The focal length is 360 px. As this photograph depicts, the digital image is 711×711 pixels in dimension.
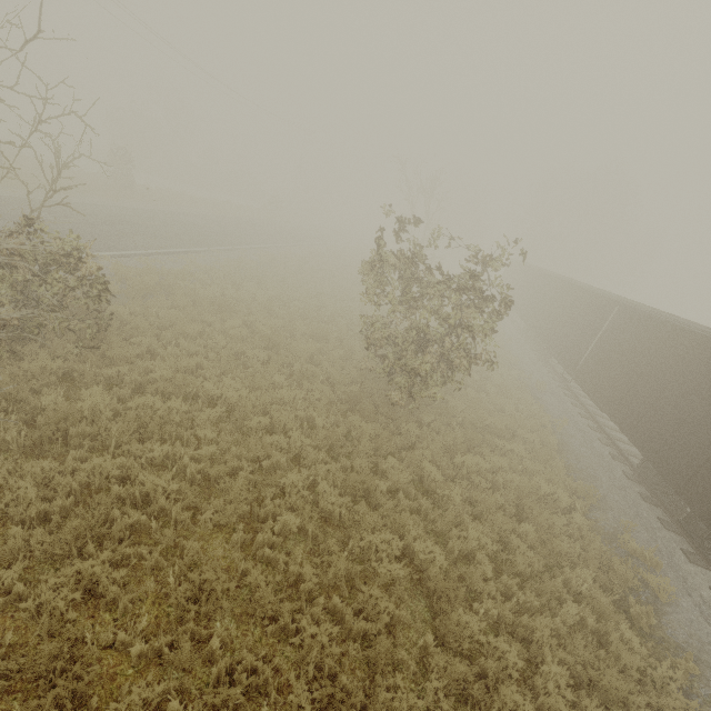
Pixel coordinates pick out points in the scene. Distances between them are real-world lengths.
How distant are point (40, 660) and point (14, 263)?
285 inches

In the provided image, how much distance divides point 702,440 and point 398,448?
24.7 ft

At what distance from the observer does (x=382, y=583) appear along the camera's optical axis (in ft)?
19.8

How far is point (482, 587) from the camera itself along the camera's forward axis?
646cm

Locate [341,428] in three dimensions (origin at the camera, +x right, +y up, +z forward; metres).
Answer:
(-0.35, -1.85, 9.06)

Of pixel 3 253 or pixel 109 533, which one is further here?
pixel 3 253

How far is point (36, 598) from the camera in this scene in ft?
12.9

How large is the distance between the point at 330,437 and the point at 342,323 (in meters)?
7.85

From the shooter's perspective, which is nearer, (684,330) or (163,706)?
(163,706)

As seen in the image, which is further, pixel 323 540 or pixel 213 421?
pixel 213 421

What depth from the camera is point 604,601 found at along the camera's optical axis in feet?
22.9

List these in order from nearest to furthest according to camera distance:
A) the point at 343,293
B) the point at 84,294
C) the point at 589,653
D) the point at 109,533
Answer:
1. the point at 109,533
2. the point at 589,653
3. the point at 84,294
4. the point at 343,293

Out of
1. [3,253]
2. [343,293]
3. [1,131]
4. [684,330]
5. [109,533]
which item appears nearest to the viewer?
[109,533]

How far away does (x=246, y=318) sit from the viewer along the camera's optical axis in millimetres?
13195

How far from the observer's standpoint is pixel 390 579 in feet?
19.8

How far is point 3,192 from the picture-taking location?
56.5ft

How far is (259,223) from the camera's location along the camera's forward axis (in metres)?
34.1

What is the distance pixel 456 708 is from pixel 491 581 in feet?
7.02

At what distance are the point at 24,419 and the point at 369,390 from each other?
8254 mm

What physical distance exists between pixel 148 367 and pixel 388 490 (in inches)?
257

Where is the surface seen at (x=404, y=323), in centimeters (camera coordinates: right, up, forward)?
(261, 167, 1880)

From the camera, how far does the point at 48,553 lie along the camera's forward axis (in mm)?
4727
